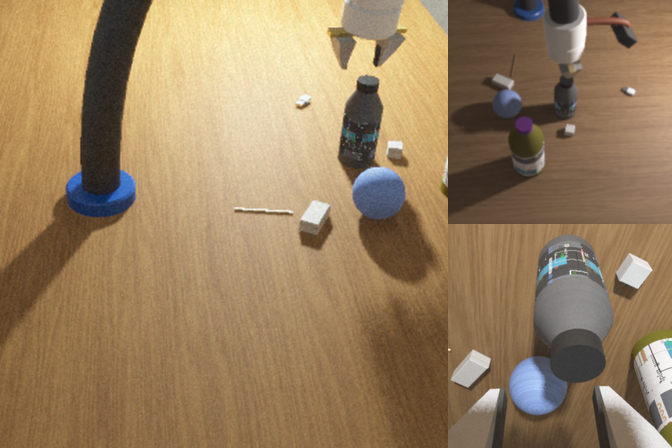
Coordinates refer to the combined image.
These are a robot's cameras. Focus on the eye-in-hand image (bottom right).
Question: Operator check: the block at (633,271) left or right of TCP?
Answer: right

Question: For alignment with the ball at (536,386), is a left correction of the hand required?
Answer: yes

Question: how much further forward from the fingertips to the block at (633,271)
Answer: 12.5 cm

